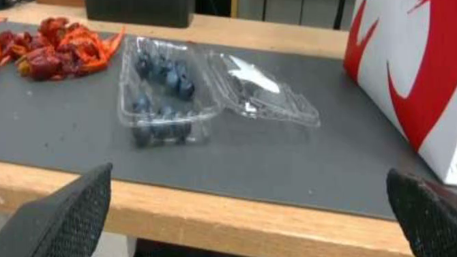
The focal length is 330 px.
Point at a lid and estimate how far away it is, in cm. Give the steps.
Location: (249, 89)
Endpoints: (214, 73), (318, 125)
Span in pixels = √((318 − 214)² + (125 − 73)²) = 116 px
Physical span ≈ 13.5 cm
Distance from the camera = focal length × physical span ÷ span in pixels = 330 × 13.5 ÷ 116 = 38.4 cm
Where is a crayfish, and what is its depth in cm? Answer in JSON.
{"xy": [63, 50], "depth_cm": 45.0}
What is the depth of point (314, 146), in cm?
35.0
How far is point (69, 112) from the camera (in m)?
0.373
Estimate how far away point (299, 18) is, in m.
2.715
